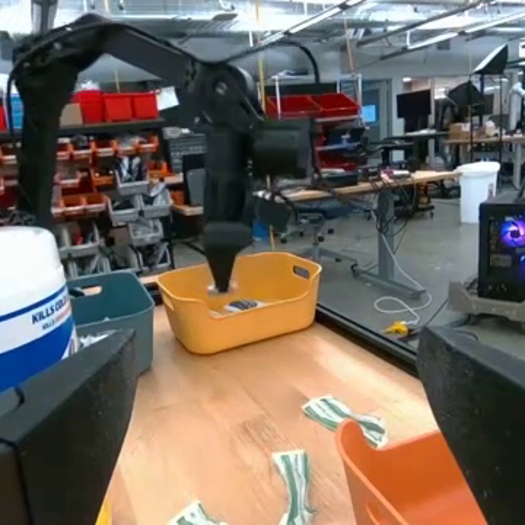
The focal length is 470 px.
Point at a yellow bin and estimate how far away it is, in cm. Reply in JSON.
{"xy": [276, 277], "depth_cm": 70.3}
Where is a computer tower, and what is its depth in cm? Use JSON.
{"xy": [515, 220], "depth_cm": 224.8}
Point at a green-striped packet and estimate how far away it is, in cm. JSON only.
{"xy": [324, 409], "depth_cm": 44.0}
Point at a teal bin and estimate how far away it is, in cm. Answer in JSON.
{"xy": [110, 299], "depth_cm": 68.4}
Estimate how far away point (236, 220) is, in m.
0.584
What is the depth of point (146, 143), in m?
2.253
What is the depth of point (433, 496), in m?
0.314
